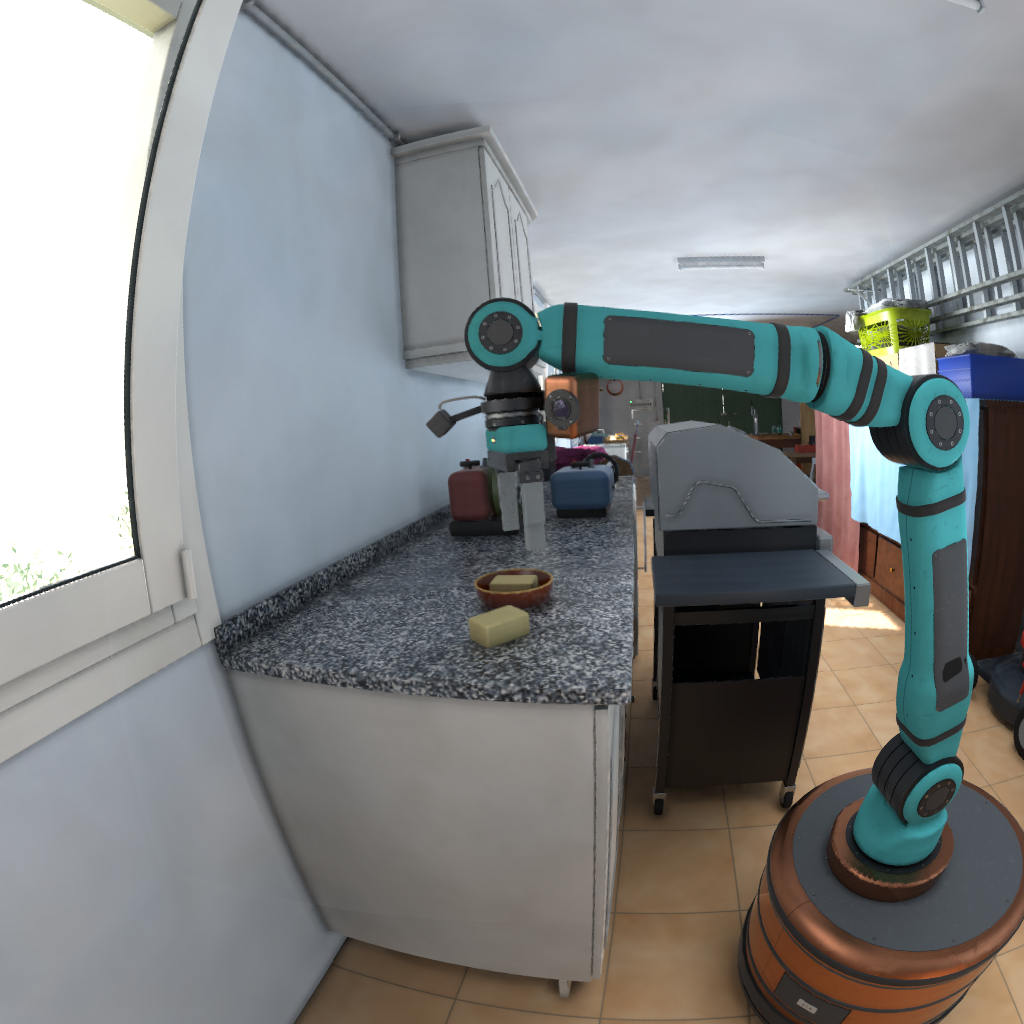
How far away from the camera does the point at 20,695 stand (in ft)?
1.33

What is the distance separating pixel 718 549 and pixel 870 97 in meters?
1.61

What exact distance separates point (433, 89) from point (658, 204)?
4.671ft

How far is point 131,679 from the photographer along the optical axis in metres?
0.60

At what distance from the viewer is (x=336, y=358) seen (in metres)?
1.22

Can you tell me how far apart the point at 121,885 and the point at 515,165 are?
2422 millimetres

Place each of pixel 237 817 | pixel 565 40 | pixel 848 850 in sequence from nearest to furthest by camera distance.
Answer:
1. pixel 848 850
2. pixel 237 817
3. pixel 565 40

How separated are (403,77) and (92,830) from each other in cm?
183.9

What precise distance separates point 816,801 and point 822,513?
3561 mm

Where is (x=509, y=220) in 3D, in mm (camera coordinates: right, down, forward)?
(-9, -1075, 1721)

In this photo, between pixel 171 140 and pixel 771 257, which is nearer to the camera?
pixel 171 140

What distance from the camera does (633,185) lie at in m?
2.00

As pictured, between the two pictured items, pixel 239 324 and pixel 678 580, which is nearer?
pixel 239 324

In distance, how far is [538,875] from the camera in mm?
743

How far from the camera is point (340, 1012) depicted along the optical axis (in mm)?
765

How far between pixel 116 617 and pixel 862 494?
3.73 metres

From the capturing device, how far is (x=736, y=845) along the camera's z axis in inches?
48.58

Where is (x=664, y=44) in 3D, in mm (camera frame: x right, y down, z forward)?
(420, -1286, 984)

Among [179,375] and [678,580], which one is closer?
[179,375]

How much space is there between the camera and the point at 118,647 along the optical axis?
575 mm

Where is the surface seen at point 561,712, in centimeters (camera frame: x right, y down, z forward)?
(6.7, 27.1, 67.0)

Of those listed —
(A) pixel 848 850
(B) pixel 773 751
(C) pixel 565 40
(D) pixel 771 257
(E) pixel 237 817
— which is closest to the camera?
(A) pixel 848 850

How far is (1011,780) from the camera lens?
1044mm
